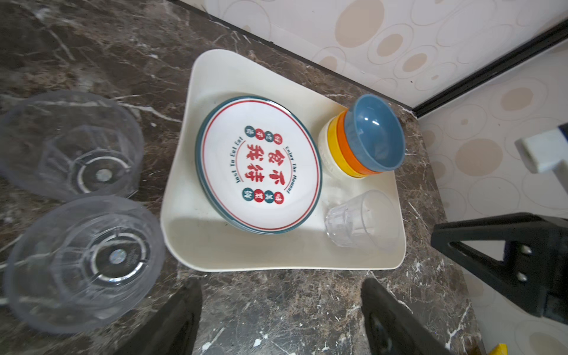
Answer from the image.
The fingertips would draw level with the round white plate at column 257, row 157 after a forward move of 22.7 cm.
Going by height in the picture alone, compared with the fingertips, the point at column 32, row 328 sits lower.
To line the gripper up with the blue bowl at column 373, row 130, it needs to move 16.5 cm to the right.
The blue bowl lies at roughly 34.9 cm from the camera.
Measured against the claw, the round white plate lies left.
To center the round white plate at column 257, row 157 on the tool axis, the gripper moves 3.4 cm to the left and 2.4 cm down.
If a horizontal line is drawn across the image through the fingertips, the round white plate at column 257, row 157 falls above it.
